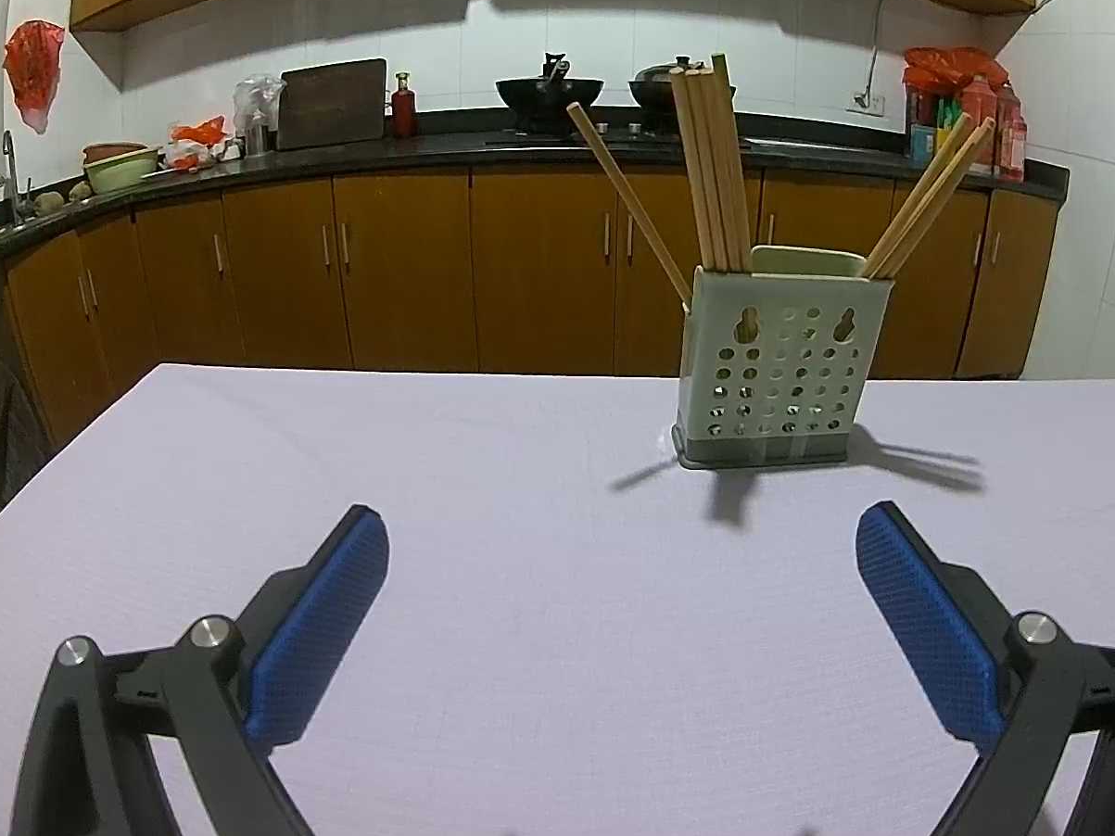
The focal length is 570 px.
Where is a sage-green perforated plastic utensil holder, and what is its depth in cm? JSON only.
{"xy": [778, 345], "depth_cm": 35.5}
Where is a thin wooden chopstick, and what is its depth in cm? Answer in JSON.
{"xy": [711, 248], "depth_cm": 32.1}
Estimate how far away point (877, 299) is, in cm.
34.6
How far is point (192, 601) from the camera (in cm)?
23.2
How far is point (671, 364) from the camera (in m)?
1.62
